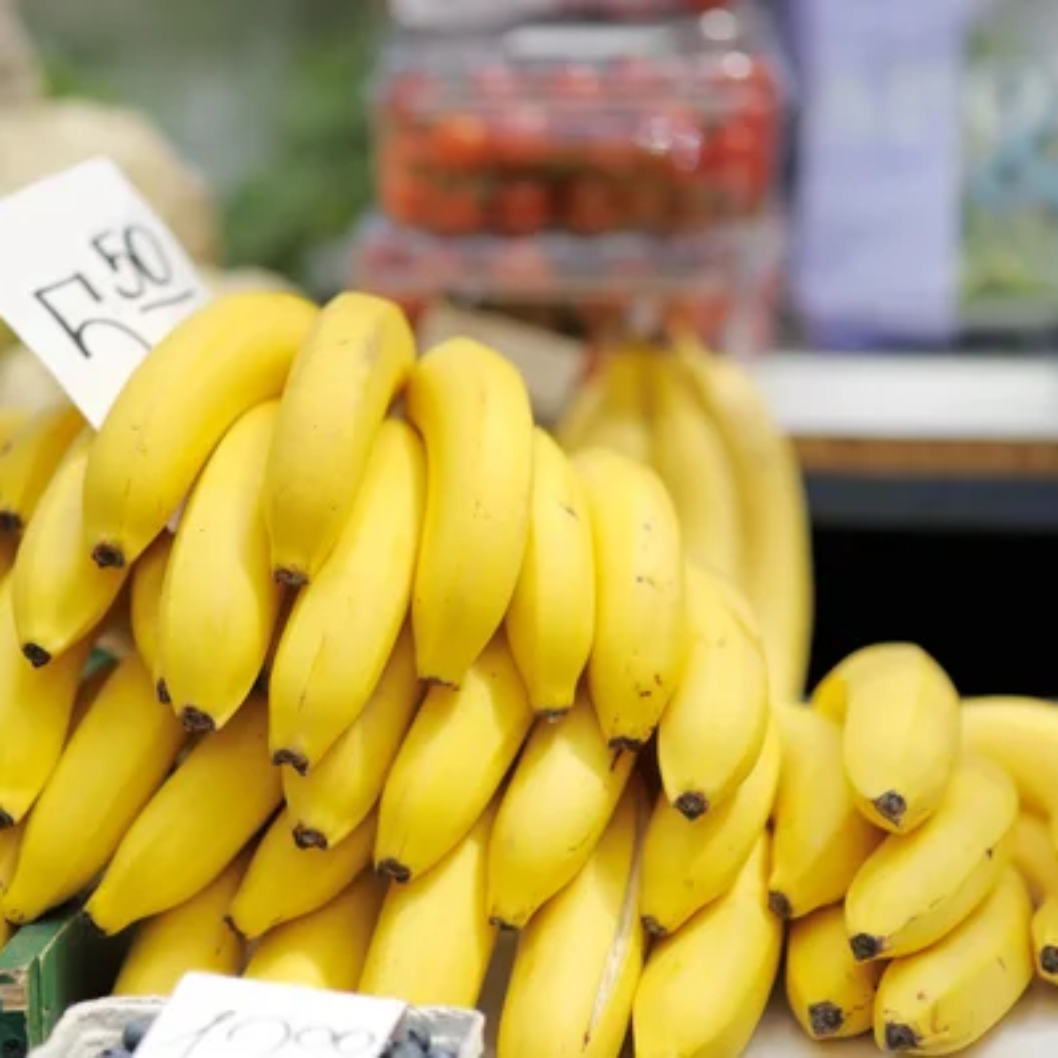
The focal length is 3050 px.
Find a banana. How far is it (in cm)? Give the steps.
Pixel: (764, 514)
Edge pixels: (724, 357), (801, 695)
Span in pixels = √((801 − 724)² + (695 − 357)²) = 347 px
Physical span ≈ 16.4 cm
Depth = focal length × physical span ÷ span in pixels = 3050 × 16.4 ÷ 347 = 144.1 cm
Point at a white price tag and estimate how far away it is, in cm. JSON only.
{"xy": [75, 275], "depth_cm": 114.0}
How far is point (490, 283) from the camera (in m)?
1.61
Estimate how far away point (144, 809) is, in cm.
106.4
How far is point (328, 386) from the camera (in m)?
1.05
